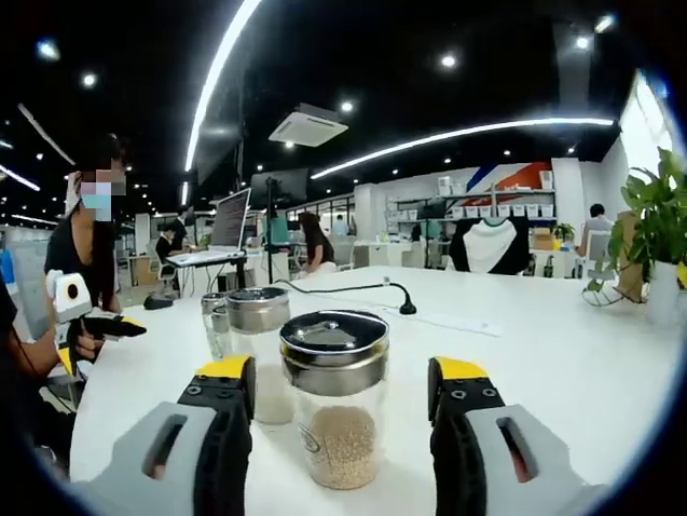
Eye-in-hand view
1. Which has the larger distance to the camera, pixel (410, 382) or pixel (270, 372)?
pixel (410, 382)
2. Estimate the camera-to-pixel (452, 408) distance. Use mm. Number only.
61
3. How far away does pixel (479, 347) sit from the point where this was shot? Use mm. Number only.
275
